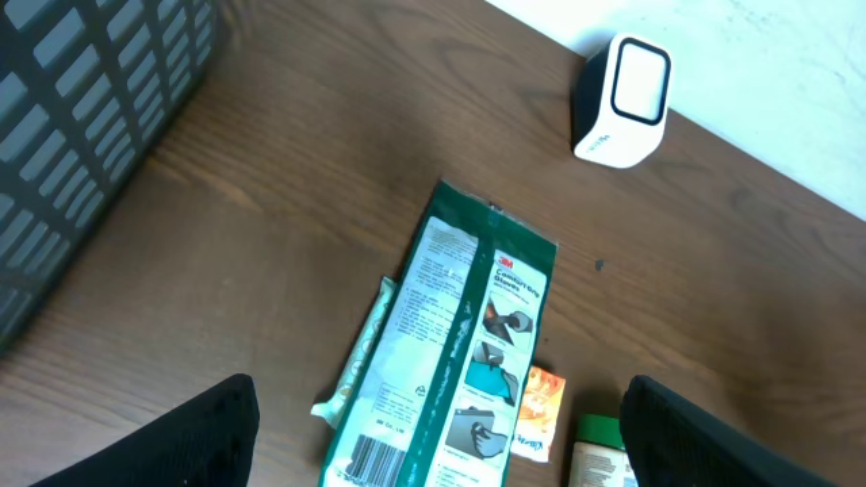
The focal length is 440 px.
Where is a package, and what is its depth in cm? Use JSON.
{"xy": [425, 432], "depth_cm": 32.6}
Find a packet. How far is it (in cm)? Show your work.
Position in the image: (326, 410)
Edges: (324, 418), (392, 281)
Size in the image = √((392 - 324)² + (418 - 281)²) = 153 px
Real size ≈ 12.4 cm
Depth = focal length × real size / size in the image = 440 × 12.4 / 153 = 35.7 cm
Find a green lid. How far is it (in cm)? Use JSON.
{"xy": [600, 426], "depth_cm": 38.1}
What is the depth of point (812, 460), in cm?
52.2
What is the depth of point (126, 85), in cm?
24.1
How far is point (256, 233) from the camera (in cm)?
36.5
